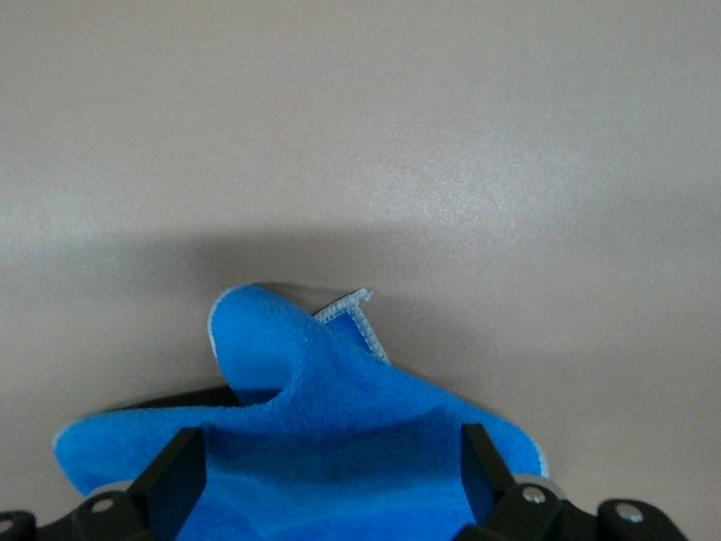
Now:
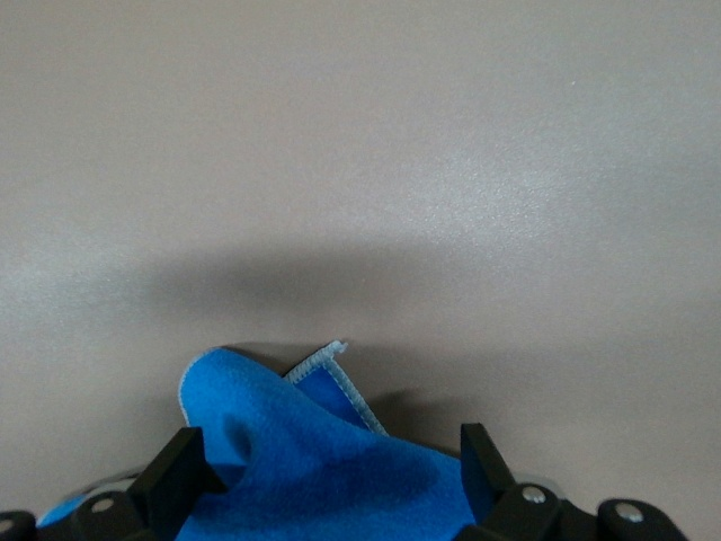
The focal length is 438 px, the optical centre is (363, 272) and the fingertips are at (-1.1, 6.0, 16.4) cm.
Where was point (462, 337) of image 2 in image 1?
[477, 298]
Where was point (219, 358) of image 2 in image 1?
[252, 292]
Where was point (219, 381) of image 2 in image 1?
[255, 309]
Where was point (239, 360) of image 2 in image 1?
[272, 295]
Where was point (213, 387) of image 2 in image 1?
[249, 313]
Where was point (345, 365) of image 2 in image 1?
[368, 313]
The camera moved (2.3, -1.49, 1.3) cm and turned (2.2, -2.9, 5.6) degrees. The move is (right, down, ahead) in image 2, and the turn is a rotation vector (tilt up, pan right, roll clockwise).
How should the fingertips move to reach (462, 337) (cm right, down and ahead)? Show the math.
Same point in image 1: (477, 298)
Lens distortion: small
With the camera's turn undone = (477, 298) rotated by (-2.2, 2.9, -5.6) degrees = (504, 303)
Disparity in x = 504 - 462 = 42 px
Pixels from centre = 504 - 363 = 141 px
Depth = (focal length * move right - pixels from centre * move ahead) / disparity = (438 * 2.3 - 141 * 1.3) / 42 = (1007.4 - 183.3) / 42 = 824.1 / 42 = 19.6 cm
Right of the camera = (x - centre x) * depth / focal length = (462 - 363) * 19.6 / 438 = 4.4 cm
Down from the camera = (y - centre y) * depth / focal length = (337 - 272) * 19.6 / 438 = 2.9 cm
From the fingertips = (right, down, depth) - fingertips = (4.4, 2.9, 19.6) - (-1.1, 6.0, 16.4) = (5.5, -3.1, 3.2) cm
Is that point where the fingertips would close? no
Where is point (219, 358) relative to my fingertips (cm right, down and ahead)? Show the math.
Same point in image 1: (252, 292)
Lens distortion: small
With the camera's turn undone = (252, 292) rotated by (-2.2, 2.9, -5.6) degrees = (278, 318)
Disparity in x = 278 - 219 = 59 px
Pixels from centre = 278 - 363 = -85 px
Depth = (focal length * move right - pixels from centre * move ahead) / disparity = (438 * 2.3 - (-85) * 1.3) / 59 = (1007.4 - (-110.5)) / 59 = 1117.9 / 59 = 18.9 cm
Right of the camera = (x - centre x) * depth / focal length = (219 - 363) * 18.9 / 438 = -6.2 cm
Down from the camera = (y - centre y) * depth / focal length = (358 - 272) * 18.9 / 438 = 3.7 cm
From the fingertips = (right, down, depth) - fingertips = (-6.2, 3.7, 18.9) - (-1.1, 6.0, 16.4) = (-5.1, -2.3, 2.5) cm
Is that point where the fingertips would close? no
